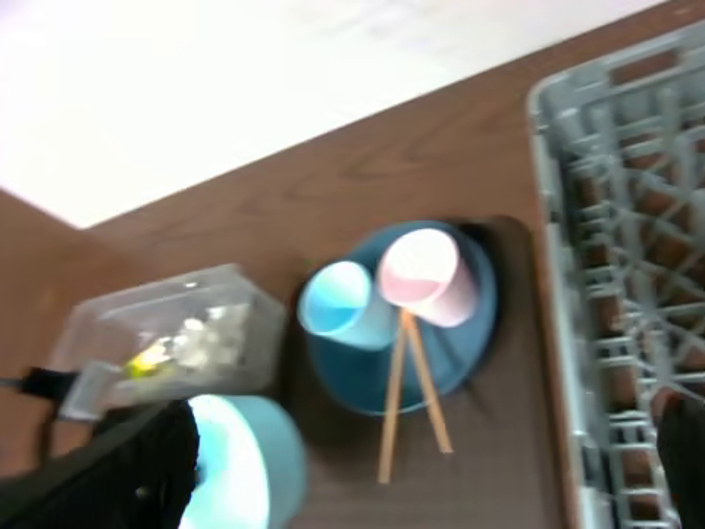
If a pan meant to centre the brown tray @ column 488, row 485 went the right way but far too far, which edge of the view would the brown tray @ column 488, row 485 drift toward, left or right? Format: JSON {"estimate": "left"}
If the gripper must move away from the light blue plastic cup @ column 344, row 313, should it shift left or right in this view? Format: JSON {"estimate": "right"}
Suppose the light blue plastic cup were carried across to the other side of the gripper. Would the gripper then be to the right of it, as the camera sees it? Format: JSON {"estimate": "no"}
